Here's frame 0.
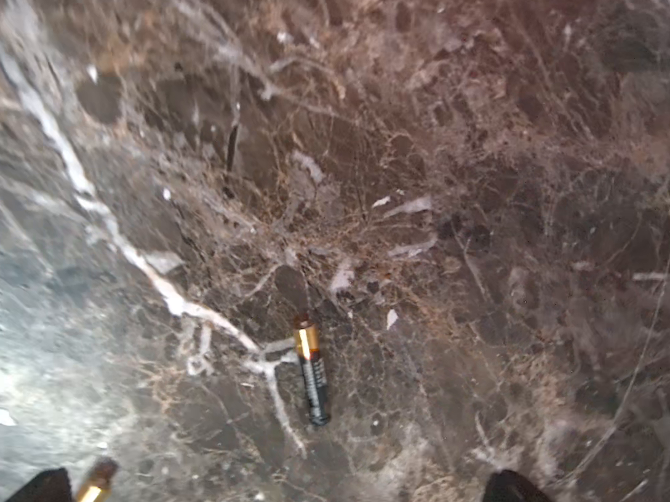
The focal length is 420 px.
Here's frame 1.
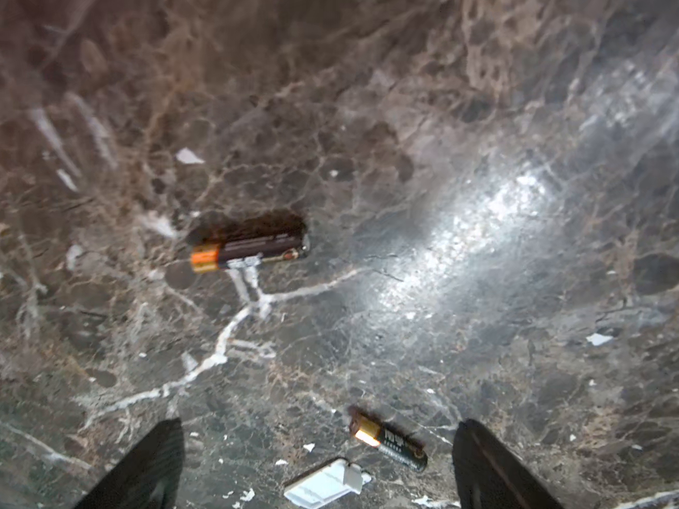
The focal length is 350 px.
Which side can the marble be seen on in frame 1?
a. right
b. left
a
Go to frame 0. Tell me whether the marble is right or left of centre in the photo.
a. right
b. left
b
